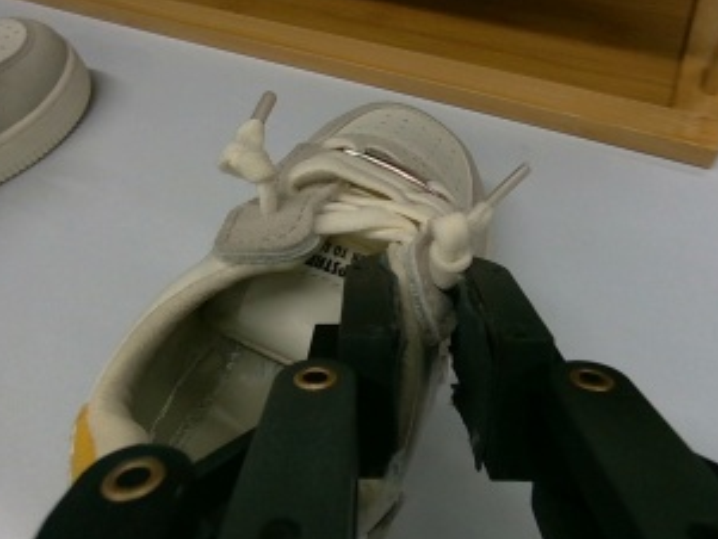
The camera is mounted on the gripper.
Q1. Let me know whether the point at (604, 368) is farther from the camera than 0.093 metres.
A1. no

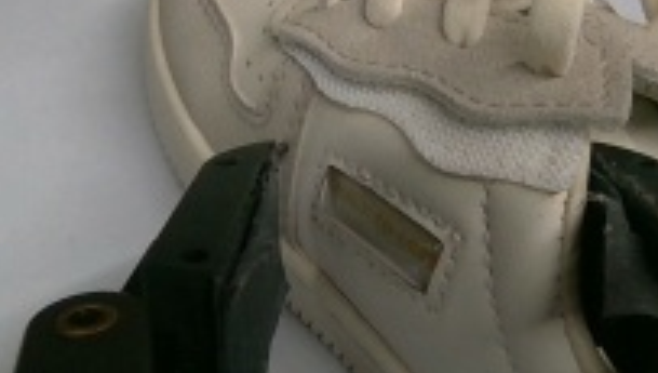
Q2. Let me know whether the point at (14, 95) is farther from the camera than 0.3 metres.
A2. no

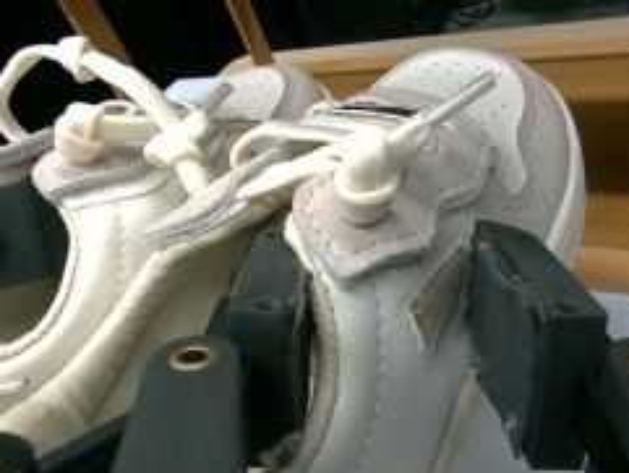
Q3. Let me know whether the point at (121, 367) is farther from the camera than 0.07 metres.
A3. yes

